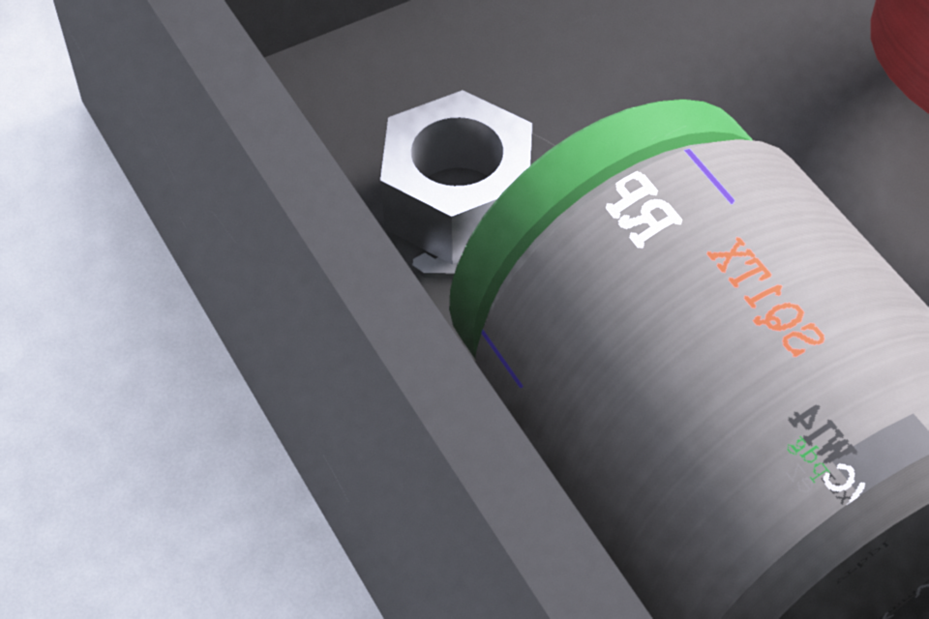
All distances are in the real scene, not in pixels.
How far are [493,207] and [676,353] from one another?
59mm

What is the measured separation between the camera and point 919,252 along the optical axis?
0.43 metres

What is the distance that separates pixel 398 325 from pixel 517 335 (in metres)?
0.07

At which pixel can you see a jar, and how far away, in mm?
(709,368), 305 mm

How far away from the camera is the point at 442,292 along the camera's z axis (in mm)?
422

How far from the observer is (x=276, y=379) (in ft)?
1.21

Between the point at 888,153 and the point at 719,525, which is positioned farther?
the point at 888,153

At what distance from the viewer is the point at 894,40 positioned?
0.41 m

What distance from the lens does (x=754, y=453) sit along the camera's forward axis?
29.6 centimetres

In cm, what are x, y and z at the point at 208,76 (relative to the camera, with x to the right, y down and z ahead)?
(-4.9, -4.5, 30.7)

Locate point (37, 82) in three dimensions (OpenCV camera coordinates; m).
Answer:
(-0.126, -0.067, 0.474)

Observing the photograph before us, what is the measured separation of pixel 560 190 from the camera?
1.106ft

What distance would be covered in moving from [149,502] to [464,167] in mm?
128

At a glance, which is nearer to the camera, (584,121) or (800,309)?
(800,309)

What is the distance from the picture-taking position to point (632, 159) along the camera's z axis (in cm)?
33.7

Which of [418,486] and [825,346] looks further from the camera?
[825,346]

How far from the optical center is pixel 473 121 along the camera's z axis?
0.43 meters

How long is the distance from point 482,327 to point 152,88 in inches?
3.57
